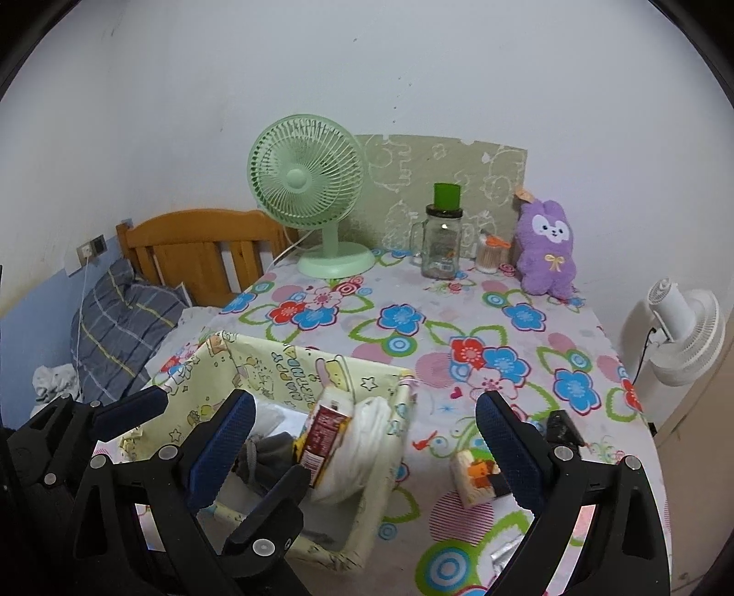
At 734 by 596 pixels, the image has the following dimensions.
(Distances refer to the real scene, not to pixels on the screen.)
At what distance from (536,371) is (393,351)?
20.3 cm

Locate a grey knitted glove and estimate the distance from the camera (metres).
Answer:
[268,451], 0.211 metres

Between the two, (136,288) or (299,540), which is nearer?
(299,540)

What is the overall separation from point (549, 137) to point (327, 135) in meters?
0.483

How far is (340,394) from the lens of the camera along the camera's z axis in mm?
213

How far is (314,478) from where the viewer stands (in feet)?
0.603

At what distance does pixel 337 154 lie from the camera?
40.1cm

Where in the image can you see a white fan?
(683,334)

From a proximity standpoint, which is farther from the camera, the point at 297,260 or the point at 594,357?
the point at 297,260

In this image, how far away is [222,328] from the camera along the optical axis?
434mm

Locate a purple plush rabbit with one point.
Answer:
(548, 245)

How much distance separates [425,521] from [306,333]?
304 millimetres

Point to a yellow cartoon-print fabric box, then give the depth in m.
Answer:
[275,362], 0.247 m

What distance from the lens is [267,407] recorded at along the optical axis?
28.3 cm

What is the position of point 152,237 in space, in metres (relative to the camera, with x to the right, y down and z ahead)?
(-0.827, -0.301, 0.845)

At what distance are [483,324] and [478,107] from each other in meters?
0.464

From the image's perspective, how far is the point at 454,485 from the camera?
217mm

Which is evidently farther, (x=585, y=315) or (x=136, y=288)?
(x=136, y=288)

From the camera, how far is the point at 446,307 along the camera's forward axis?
18.25 inches

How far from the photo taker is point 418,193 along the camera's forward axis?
1.975 ft

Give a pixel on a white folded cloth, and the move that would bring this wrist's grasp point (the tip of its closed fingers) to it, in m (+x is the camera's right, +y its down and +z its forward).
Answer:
(367, 440), offset (0.001, 0.044, 0.038)

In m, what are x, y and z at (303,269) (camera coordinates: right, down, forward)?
(-0.132, -0.096, 0.594)
